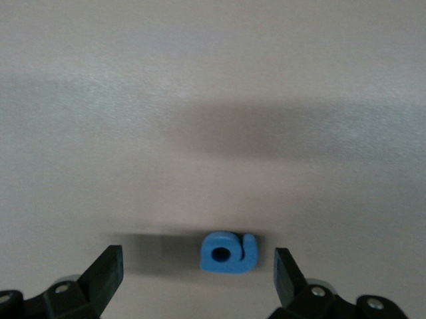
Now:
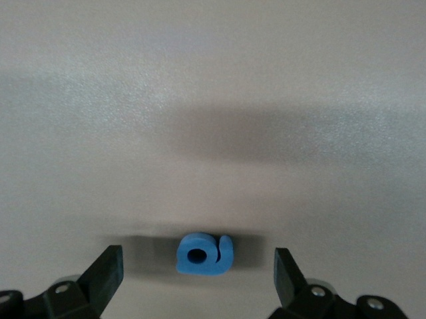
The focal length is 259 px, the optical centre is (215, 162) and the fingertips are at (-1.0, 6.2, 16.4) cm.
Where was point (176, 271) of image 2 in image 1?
[198, 270]
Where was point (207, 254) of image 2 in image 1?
[231, 252]
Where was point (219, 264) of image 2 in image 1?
[243, 263]
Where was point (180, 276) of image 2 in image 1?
[198, 275]
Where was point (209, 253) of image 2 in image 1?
[233, 252]
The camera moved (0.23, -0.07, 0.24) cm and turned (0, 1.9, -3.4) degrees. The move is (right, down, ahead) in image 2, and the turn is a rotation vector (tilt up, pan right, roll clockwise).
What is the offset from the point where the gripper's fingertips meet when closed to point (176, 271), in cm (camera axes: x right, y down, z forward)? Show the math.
Match in image 1: (198, 270)
Lens distortion: small
Without the rotation = (198, 270) rotated by (0, -1.9, 3.4) degrees = (183, 269)
Shift in x = 183 - 176 = 7 px, too small to triangulate
Depth ≈ 16.3 cm
Right of the camera = (x - centre x) * depth / focal length = (176 - 215) * 16.3 / 259 = -2.5 cm
Down from the camera = (y - centre y) * depth / focal length = (271 - 162) * 16.3 / 259 = 6.9 cm
Offset = (right, down, depth) - fingertips = (-2.5, 6.9, 16.3) - (-1.0, 6.2, 16.4) = (-1.5, 0.7, -0.1) cm
Would the fingertips close on that exact spot? yes
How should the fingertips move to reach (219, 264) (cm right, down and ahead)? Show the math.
Match in image 1: (243, 263)
Lens distortion: small
Without the rotation = (243, 263) rotated by (0, -1.9, 3.4) degrees = (228, 264)
Shift in x = 228 - 219 = 9 px, too small to triangulate
Depth ≈ 15.3 cm
Right of the camera = (x - centre x) * depth / focal length = (219 - 215) * 15.3 / 259 = 0.2 cm
Down from the camera = (y - centre y) * depth / focal length = (264 - 162) * 15.3 / 259 = 6.0 cm
Offset = (right, down, depth) - fingertips = (0.2, 6.0, 15.3) - (-1.0, 6.2, 16.4) = (1.2, -0.2, -1.1) cm
Would the fingertips close on that exact spot? yes
